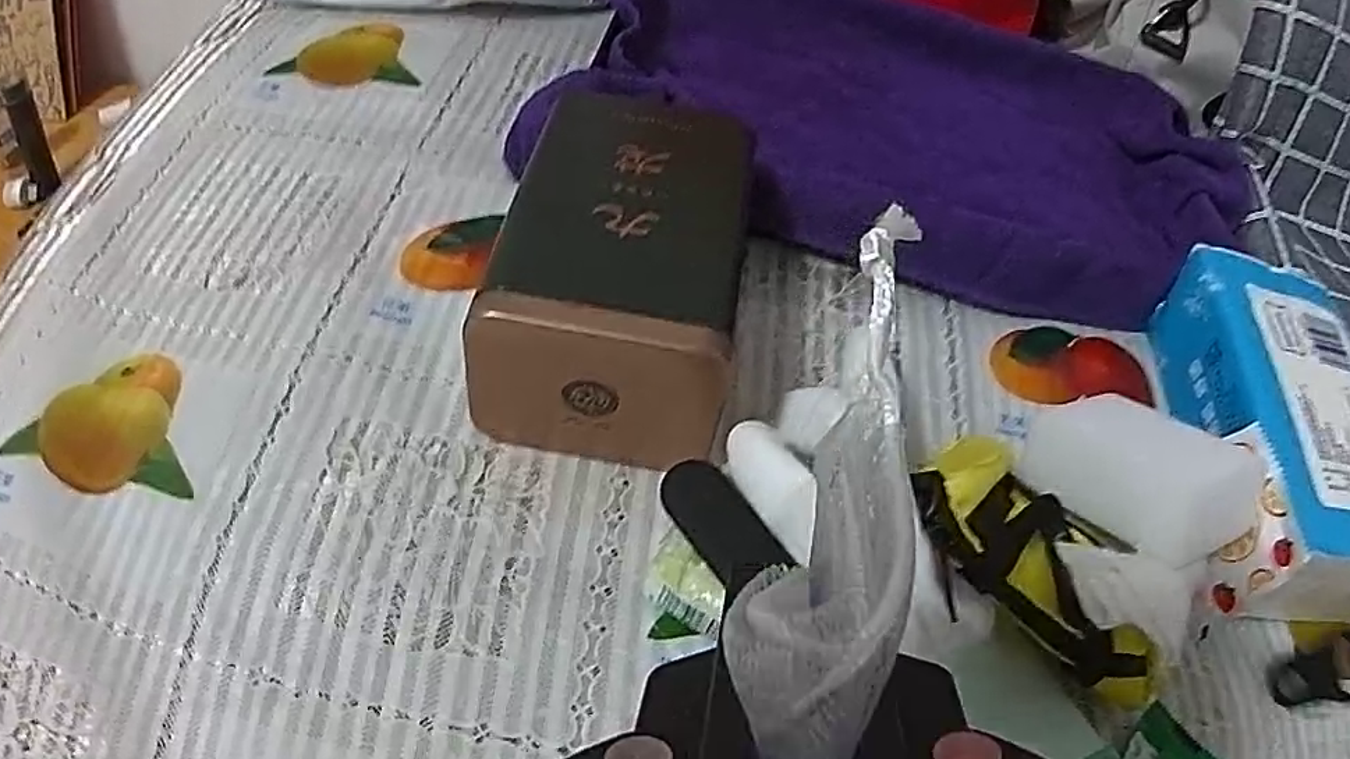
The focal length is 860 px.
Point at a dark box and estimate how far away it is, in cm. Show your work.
Position in the image: (620, 269)
Edge pixels: (491, 256), (737, 299)
Size in the image = sqrt((737 - 491)^2 + (299 - 256)^2) = 250 px
Actual size ≈ 7.6 cm
Distance from the camera = focal length * actual size / size in the image = 860 * 7.6 / 250 = 26.1 cm
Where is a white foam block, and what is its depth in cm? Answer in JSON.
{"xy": [1143, 471], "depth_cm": 27.4}
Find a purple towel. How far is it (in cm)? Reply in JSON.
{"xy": [920, 130], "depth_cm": 45.0}
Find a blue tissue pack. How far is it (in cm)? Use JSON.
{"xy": [1296, 422], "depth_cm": 29.4}
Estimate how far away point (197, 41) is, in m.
0.38
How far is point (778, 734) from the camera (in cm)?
8.6
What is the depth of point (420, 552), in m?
0.24
